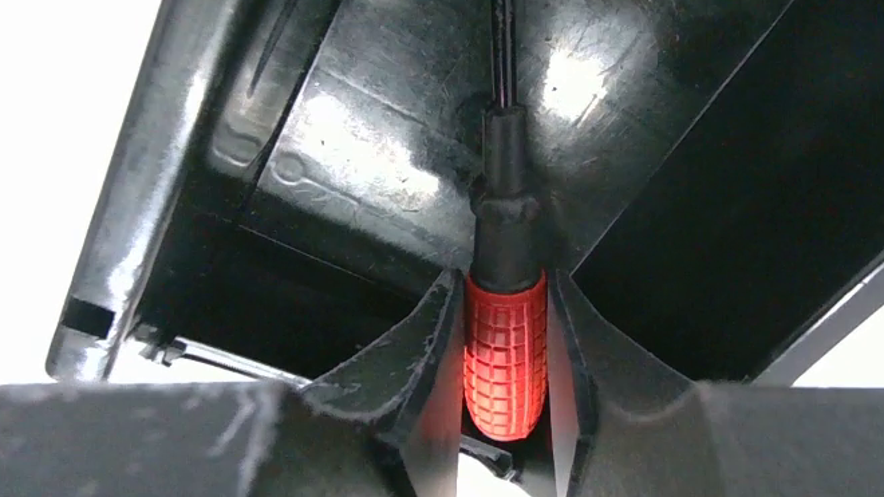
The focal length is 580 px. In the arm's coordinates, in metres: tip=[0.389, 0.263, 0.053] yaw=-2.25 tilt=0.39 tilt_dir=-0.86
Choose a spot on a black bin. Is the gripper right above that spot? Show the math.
Black bin: pixel (347, 166)
Where the gripper would land: (508, 282)
Offset right in the image: about -0.044 m
Offset up in the image: about 0.020 m
Image right, in the arm's axes = (cos(yaw), sin(yaw)) = (cos(-2.25), sin(-2.25)) = (-0.628, -0.778)
Image up, in the arm's axes = (-sin(yaw), cos(yaw)) = (0.778, -0.628)
Move = offset right * image right + offset up * image up = -0.044 * (-0.628, -0.778) + 0.020 * (0.778, -0.628) = (0.043, 0.022) m
Target = tip + move = (0.389, 0.263) + (0.043, 0.022) = (0.432, 0.285) m
Length of the move = sqrt(0.043^2 + 0.022^2) = 0.048 m
Lined up (within 0.02 m)? 0.048 >= 0.02, so no
